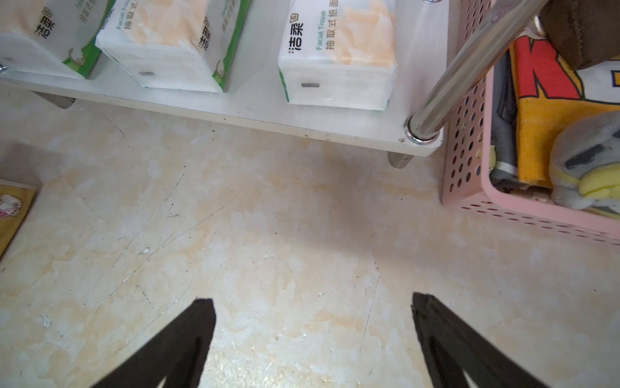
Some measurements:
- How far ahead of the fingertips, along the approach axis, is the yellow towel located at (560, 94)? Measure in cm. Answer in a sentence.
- Along where the gripper points, the separation between its tips and the yellow towel located at (560, 94) is 14.4 cm.
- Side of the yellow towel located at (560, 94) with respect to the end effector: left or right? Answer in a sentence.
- The side of the gripper that the yellow towel located at (560, 94) is on is the right.
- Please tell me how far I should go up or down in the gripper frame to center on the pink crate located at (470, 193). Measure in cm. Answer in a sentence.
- Aligning the fingers with the pink crate, as seen in the wrist camera, takes a vertical move of 0.2 cm up.
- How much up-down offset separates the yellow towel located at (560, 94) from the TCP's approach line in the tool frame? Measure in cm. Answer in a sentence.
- For the arm to point straight at the yellow towel located at (560, 94), its up/down shift in the gripper's own frame is 7.3 cm up.
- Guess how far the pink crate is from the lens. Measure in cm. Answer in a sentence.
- Relative to the camera, the pink crate sits at a depth of 18.8 cm.
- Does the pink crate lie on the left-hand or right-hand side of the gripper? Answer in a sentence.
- The lateral correction needed for the pink crate is to the right.
